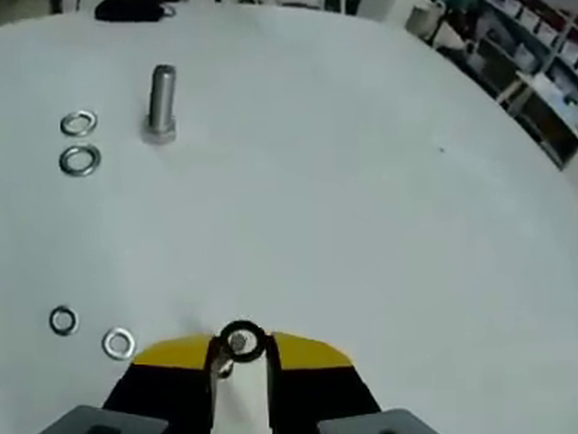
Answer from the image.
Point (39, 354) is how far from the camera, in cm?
Roughly 13.5 cm.

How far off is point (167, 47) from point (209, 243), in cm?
I'd say 30.7 cm.

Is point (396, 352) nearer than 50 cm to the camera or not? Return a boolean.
true

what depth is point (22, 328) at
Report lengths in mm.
Approximately 138 mm.

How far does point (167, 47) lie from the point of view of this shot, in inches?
I'd estimate 14.7 in.

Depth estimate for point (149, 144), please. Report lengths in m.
Approximately 0.260 m.

